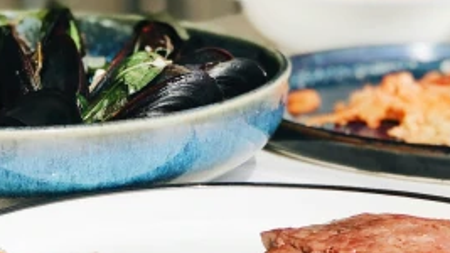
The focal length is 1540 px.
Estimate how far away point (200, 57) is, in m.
0.742
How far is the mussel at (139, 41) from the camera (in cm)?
78.8
